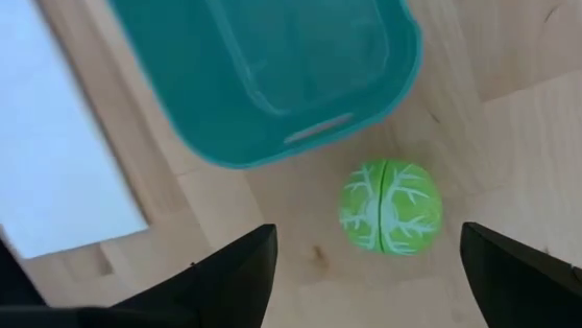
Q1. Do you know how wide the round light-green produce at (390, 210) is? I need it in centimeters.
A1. 4.8 cm

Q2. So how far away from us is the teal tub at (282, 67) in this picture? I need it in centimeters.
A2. 17.8 cm

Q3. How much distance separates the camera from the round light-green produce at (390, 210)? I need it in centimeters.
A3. 15.1 cm

